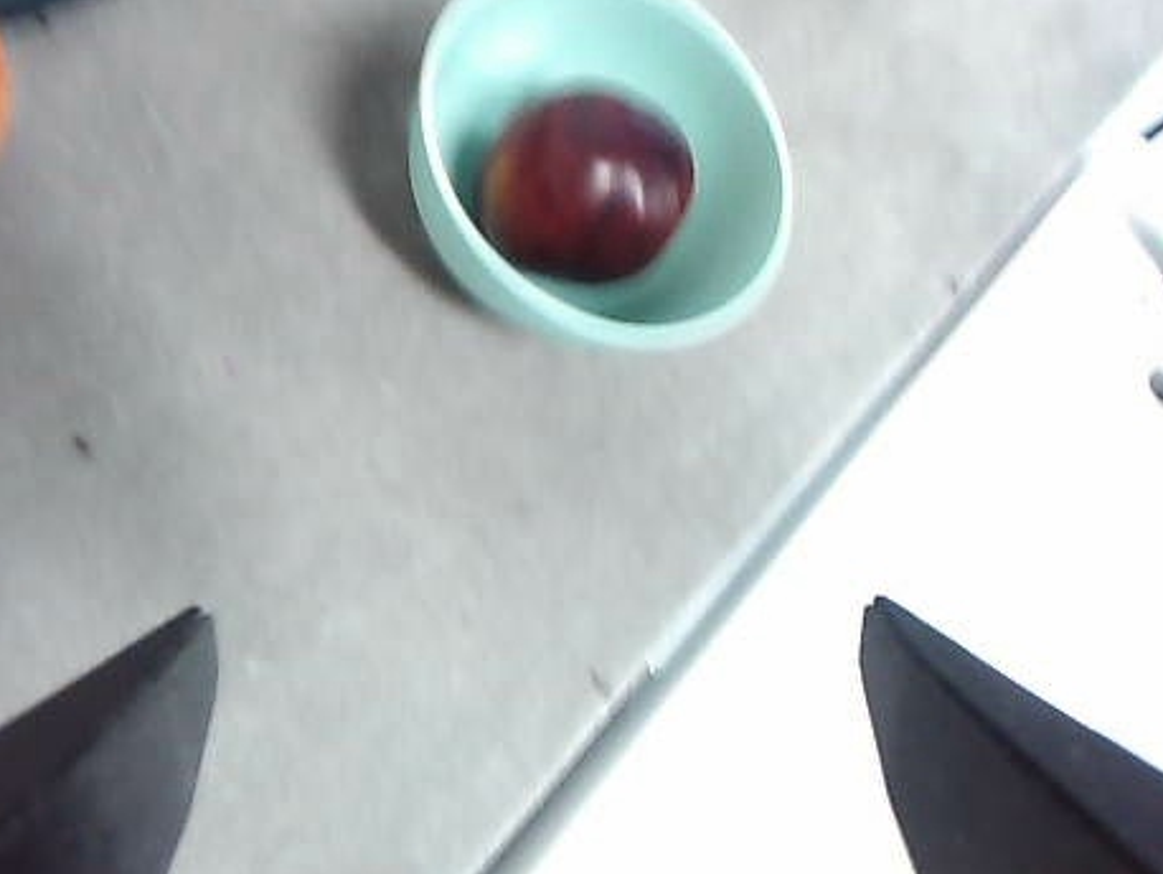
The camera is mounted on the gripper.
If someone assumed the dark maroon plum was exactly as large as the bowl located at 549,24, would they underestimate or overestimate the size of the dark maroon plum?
Overestimate
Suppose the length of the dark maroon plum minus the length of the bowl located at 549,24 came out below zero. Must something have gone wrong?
No
